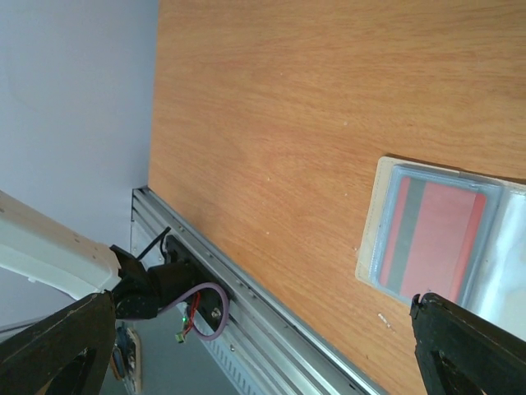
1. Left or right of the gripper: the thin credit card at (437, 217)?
right
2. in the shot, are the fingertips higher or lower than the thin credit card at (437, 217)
lower
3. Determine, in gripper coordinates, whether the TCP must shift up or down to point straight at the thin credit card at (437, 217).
down
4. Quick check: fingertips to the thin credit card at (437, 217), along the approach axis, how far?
113 mm
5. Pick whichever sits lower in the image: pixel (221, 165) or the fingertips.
the fingertips
